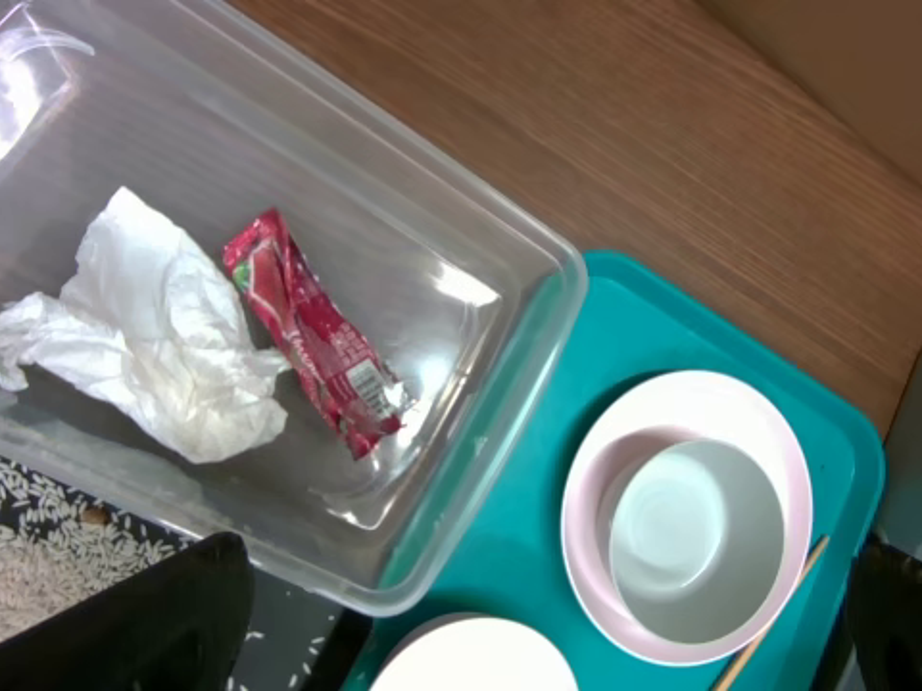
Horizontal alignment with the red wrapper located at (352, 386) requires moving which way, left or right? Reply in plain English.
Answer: Horizontally, the red wrapper is offset from the gripper to the left.
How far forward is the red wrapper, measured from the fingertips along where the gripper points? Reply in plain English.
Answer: The fingertips would draw even with the red wrapper after a forward move of 0.223 metres.
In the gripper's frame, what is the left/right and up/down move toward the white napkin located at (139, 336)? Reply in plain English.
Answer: Aligning the claw with the white napkin located at (139, 336) in the end effector's frame takes 0.190 metres left and 0.049 metres down.
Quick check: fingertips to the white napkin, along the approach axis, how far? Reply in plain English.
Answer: In the gripper's forward direction, the gap from the tips to the white napkin measures 0.186 metres.
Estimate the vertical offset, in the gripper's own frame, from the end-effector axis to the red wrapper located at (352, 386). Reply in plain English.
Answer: For the arm to point straight at the red wrapper located at (352, 386), its up/down shift in the gripper's own frame is 0.096 metres down.
